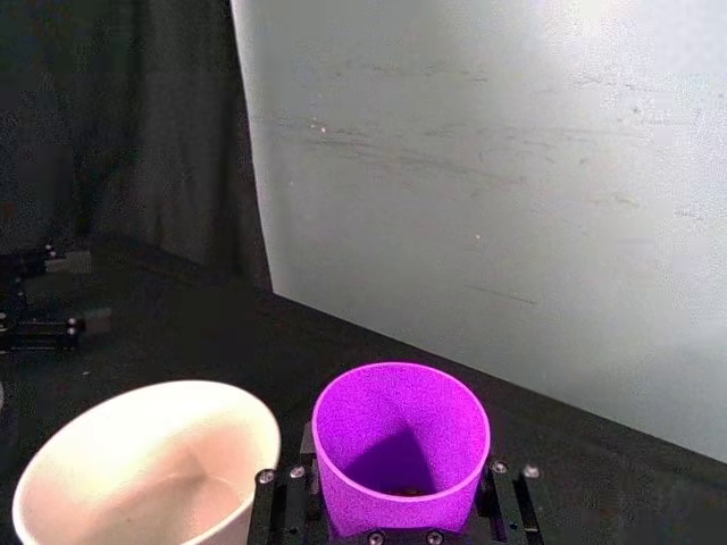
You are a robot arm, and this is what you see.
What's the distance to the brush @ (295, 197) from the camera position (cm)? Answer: no brush visible
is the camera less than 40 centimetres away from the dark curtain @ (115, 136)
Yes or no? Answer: no
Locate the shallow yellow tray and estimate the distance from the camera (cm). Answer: not visible
